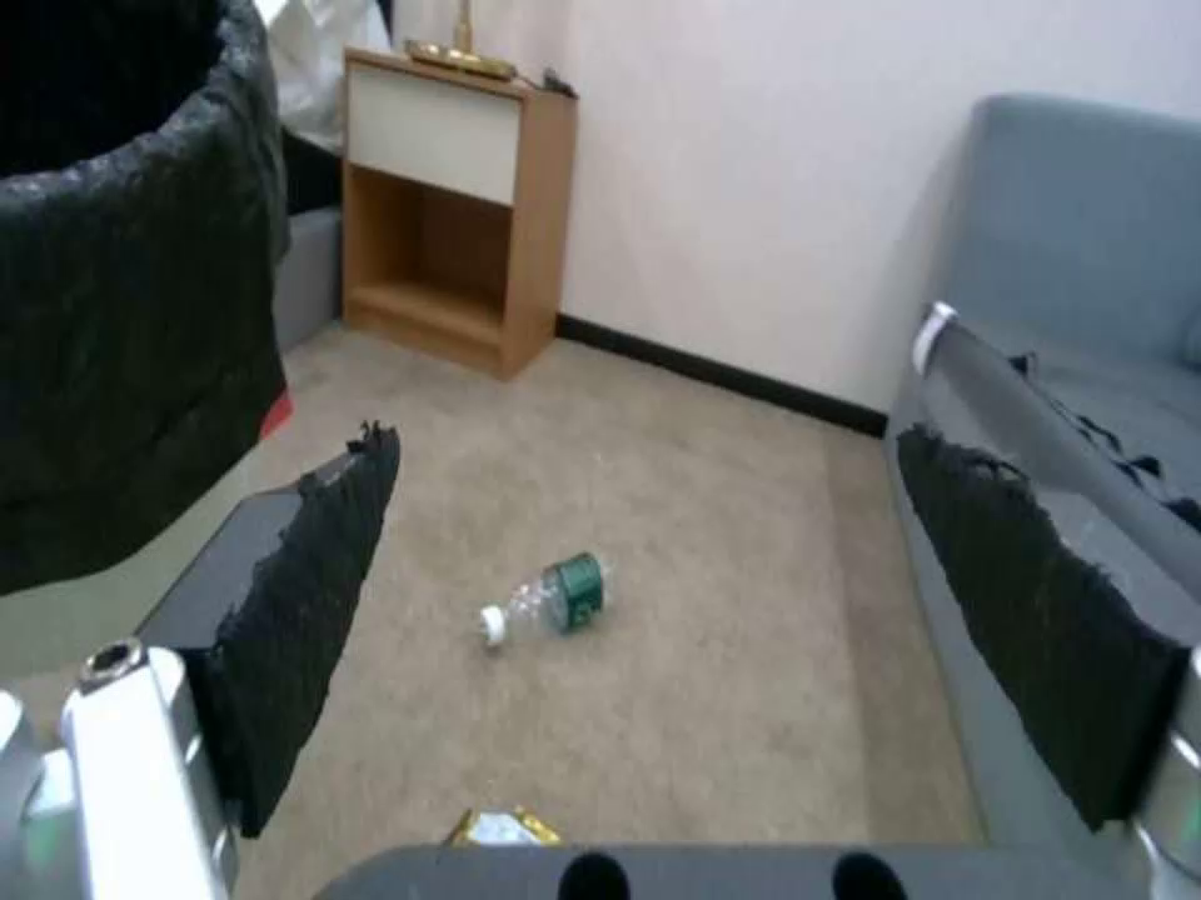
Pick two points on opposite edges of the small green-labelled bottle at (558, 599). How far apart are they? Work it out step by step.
True size ≈ 16.5 cm
Edges: (482, 632), (609, 578)
Size in the image = √((609 - 482)² + (632 - 578)²) = 138 px
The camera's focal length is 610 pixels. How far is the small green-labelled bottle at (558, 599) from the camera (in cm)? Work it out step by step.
Distance = focal length · true size / size in the image = 610 · 16.5 / 138 = 72.9 cm
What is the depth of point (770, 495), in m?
1.123
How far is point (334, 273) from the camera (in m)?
1.351
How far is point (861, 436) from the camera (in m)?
1.429
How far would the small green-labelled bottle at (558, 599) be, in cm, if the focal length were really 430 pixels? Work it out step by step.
Distance = focal length · true size / size in the image = 430 · 16.5 / 138 = 51.4 cm
